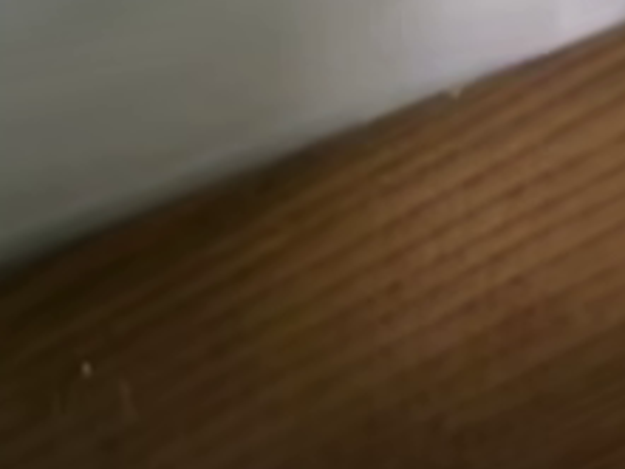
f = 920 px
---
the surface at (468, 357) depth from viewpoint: 0.216 meters
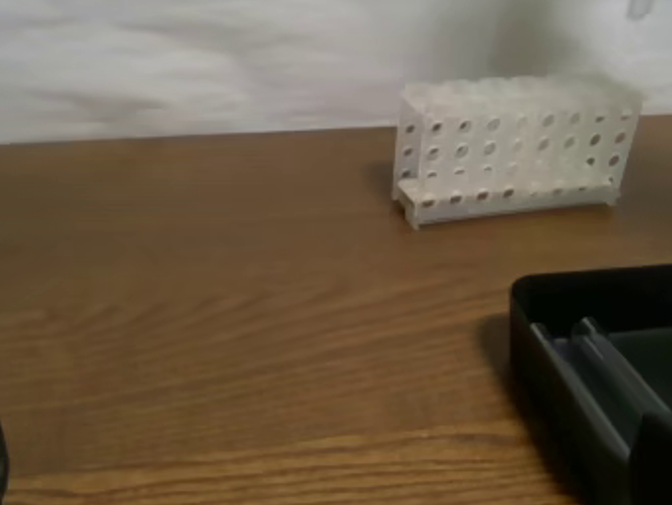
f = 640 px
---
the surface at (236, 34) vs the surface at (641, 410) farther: the surface at (236, 34)
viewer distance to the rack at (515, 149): 0.474 meters
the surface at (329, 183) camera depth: 0.536 meters
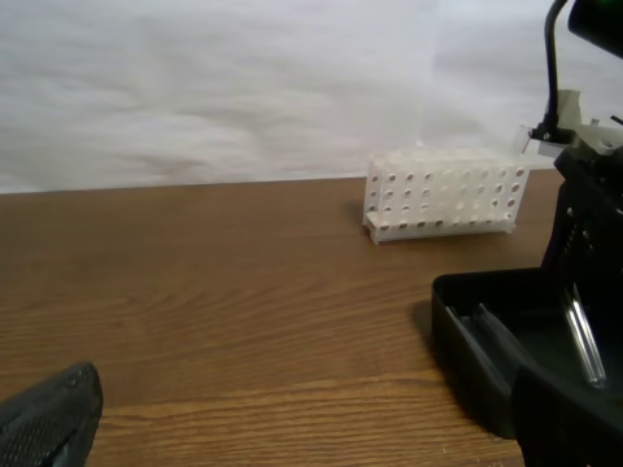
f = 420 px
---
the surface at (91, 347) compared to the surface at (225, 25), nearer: the surface at (91, 347)
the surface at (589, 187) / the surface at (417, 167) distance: 0.201 meters
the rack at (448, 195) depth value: 0.480 meters
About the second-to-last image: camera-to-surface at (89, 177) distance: 0.525 meters
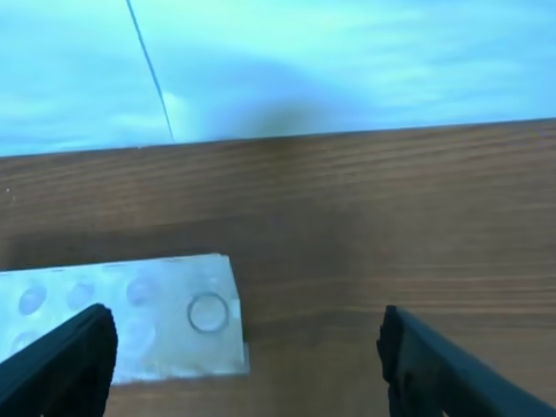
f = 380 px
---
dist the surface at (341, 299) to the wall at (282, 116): 0.158 meters
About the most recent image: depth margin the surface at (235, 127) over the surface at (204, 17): 0.091 meters
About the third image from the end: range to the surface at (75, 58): 0.544 meters
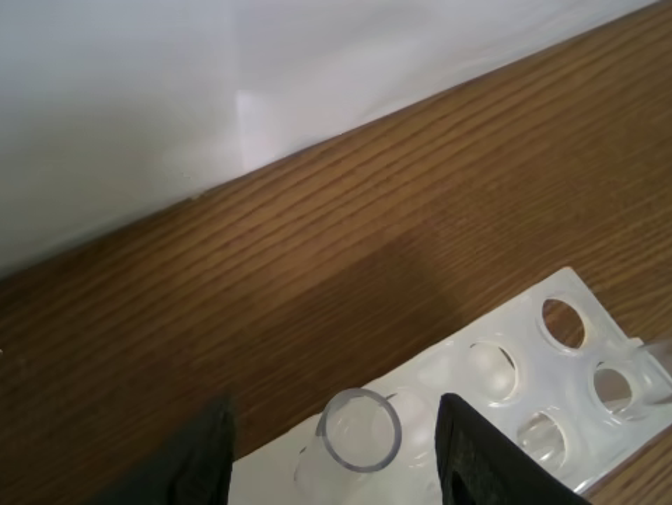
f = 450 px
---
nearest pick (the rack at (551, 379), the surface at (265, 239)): the rack at (551, 379)
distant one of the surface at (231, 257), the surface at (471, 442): the surface at (231, 257)
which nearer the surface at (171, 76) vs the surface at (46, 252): the surface at (171, 76)
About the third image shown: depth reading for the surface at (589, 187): 0.273 meters
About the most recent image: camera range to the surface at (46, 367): 0.205 meters
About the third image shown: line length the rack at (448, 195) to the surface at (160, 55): 0.386 meters
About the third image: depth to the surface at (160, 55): 0.513 meters
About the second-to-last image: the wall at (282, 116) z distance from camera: 0.326 meters
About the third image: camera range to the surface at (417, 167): 0.459 meters
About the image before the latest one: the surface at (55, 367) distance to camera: 0.068 meters
